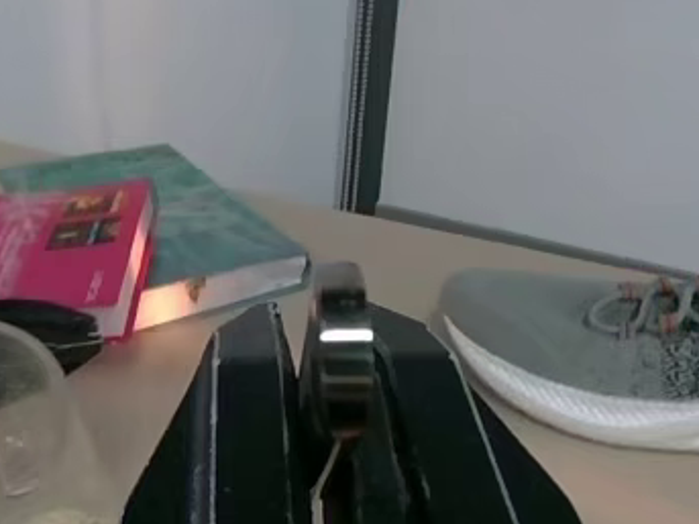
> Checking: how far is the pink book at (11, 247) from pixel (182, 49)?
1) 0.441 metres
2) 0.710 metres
1) 0.441 metres
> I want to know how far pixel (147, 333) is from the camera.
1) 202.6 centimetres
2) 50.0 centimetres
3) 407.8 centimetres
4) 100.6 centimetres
2) 50.0 centimetres
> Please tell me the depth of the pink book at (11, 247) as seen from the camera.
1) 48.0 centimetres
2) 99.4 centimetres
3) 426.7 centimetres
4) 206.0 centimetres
1) 48.0 centimetres
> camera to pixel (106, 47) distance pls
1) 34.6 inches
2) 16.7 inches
1) 34.6 inches
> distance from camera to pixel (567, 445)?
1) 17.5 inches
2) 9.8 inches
1) 17.5 inches
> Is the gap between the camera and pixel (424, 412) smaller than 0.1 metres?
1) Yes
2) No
1) Yes
